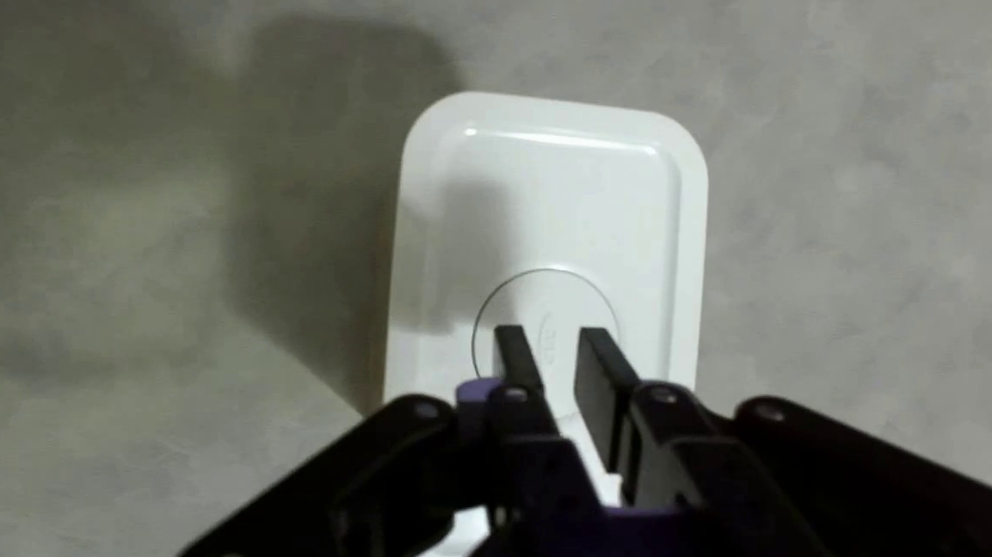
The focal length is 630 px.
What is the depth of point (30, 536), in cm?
33.3
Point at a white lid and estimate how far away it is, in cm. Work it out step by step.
Position in the image: (556, 195)
Edge pixels: (391, 284), (700, 311)
Span in pixels = sqrt((700 - 391)^2 + (311 - 284)^2) = 310 px
Actual span ≈ 10.5 cm
Depth = focal length * actual span / span in pixels = 630 * 10.5 / 310 = 21.3 cm
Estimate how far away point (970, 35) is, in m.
0.420
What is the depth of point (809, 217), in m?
0.406
